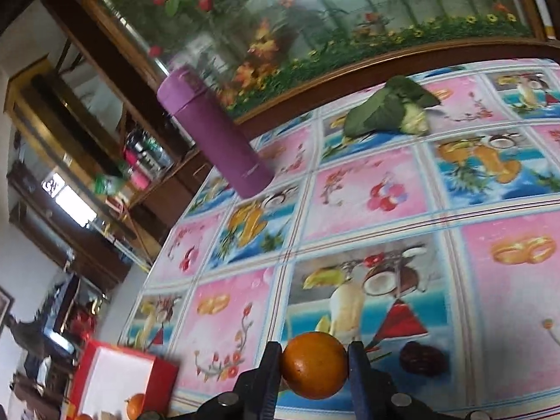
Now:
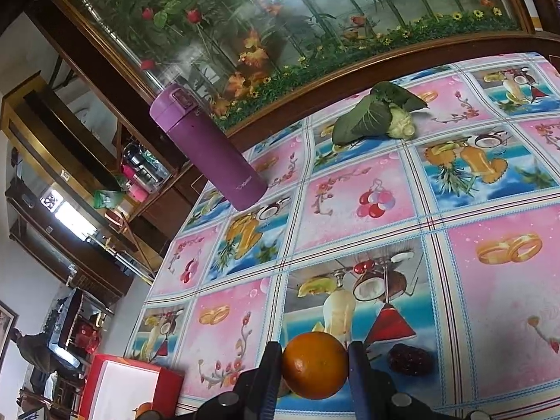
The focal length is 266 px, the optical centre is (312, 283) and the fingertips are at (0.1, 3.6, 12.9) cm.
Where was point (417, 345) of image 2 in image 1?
[430, 344]
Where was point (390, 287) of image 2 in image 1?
[402, 282]
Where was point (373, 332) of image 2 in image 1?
[383, 329]
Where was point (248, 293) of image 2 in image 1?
[250, 283]
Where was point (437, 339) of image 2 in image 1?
[450, 338]
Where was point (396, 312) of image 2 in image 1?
[408, 309]
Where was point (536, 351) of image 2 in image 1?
[549, 354]
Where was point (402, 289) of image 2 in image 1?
[415, 285]
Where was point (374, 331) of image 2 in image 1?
[384, 327]
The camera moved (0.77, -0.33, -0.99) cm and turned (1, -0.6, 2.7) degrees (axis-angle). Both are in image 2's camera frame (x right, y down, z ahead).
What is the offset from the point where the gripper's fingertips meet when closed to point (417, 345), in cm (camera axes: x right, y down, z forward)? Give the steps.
Same point in image 1: (430, 344)
Lens distortion: too large to triangulate
Estimated depth ≈ 15.5 cm
Right of the camera ≈ 6.6 cm
Down from the camera ≈ 3.9 cm
From the fingertips = (right, down, depth) - fingertips = (6.6, 3.9, 15.5) - (0.1, 3.6, 12.9) = (6.5, 0.3, 2.6) cm
Would the fingertips close on that exact spot? no
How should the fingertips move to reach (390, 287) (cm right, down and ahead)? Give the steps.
Same point in image 1: (402, 282)
Lens distortion: small
Corrected for the turn = (402, 282) rotated by (-1, 0.6, -2.7) degrees = (405, 282)
Disparity in x = 405 - 390 = 15 px
Pixels from centre = 405 - 312 = 93 px
Depth = (focal length × move right - pixels from centre × move ahead) / disparity = (266 × 0.77 - 93 × (-0.99)) / 15 = (204.82 - (-92.07)) / 15 = 296.89 / 15 = 19.8 cm
Right of the camera ≈ 6.0 cm
Down from the camera ≈ 0.3 cm
From the fingertips = (right, down, depth) - fingertips = (6.0, 0.3, 19.8) - (0.1, 3.6, 12.9) = (5.9, -3.3, 6.9) cm
Would the fingertips close on that exact spot? no
